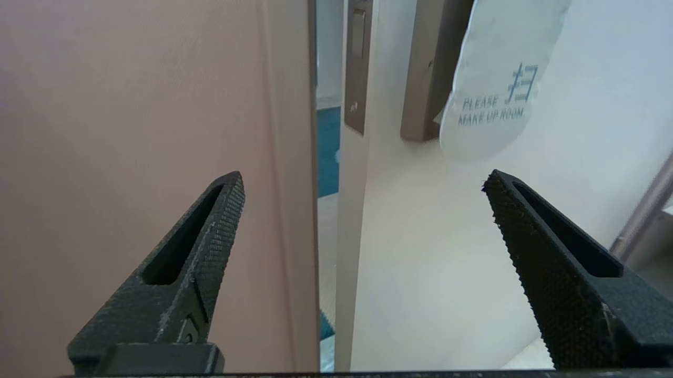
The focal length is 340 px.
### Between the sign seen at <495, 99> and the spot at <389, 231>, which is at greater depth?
the spot at <389, 231>

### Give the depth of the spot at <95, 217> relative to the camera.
about 11.6 inches

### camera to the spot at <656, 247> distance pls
about 43.0 inches

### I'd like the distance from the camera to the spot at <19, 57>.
about 8.8 inches

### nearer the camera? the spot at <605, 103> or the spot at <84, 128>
the spot at <84, 128>

